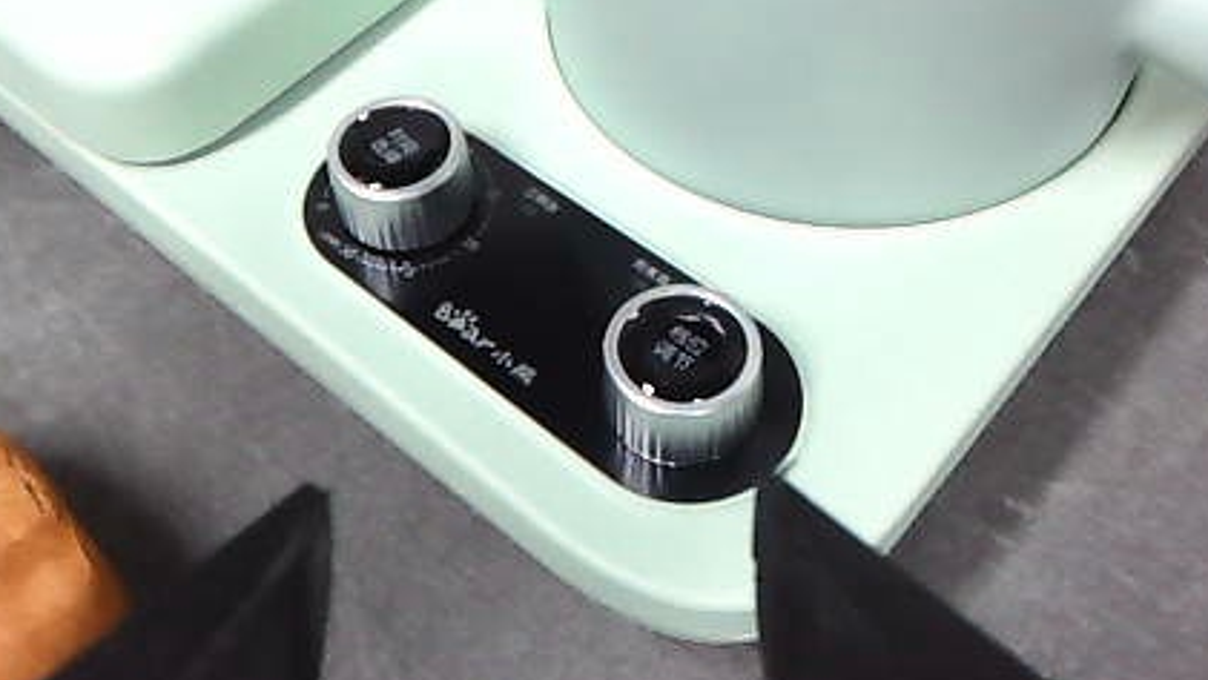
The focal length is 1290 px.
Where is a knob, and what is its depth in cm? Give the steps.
Position in the image: (681, 354)
Endpoints: (682, 285), (682, 463)
Size in pixels = 463 − 285 = 178 px
Real size ≈ 3.7 cm
Depth = focal length × real size ÷ size in pixels = 1290 × 3.7 ÷ 178 = 26.8 cm
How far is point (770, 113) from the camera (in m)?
0.282
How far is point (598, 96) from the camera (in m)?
0.321
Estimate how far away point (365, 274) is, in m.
0.306
